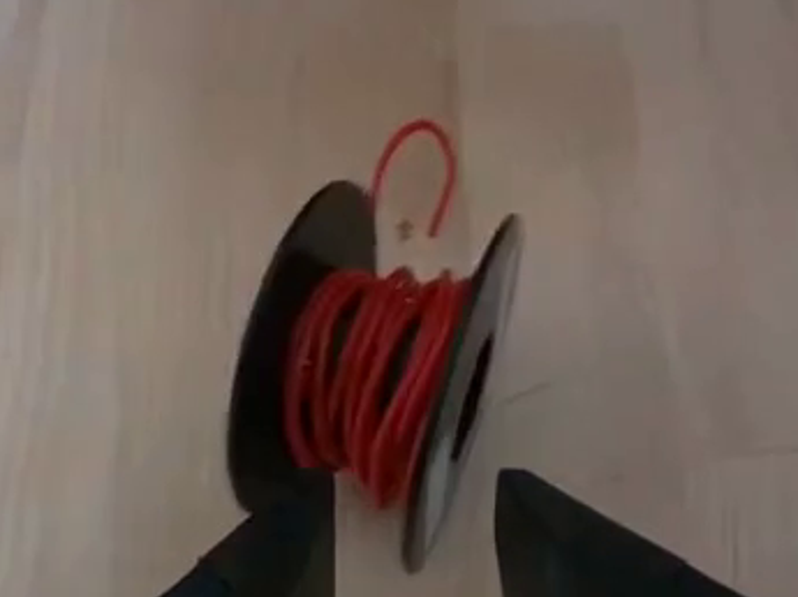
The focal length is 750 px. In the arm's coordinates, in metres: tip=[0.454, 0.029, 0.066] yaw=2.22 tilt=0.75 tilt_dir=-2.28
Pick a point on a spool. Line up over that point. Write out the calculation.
Spool: pixel (382, 382)
Spot straight below the gripper: (454, 560)
Offset right in the image ≈ -0.008 m
Offset up in the image ≈ 0.025 m
Image right, in the arm's axes = (cos(yaw), sin(yaw)) = (cos(2.22), sin(2.22)) = (-0.605, 0.797)
Image up, in the arm's axes = (-sin(yaw), cos(yaw)) = (-0.797, -0.605)
Move = offset right × image right + offset up × image up = -0.008 × (-0.605, 0.797) + 0.025 × (-0.797, -0.605) = (-0.015, -0.022) m
New position = tip + move = (0.454, 0.029) + (-0.015, -0.022) = (0.439, 0.007) m
Length of the move = √((-0.015)² + (-0.022)²) = 0.027 m
Lined up before the move (within 0.02 m)? 0.027 ≥ 0.02, so no
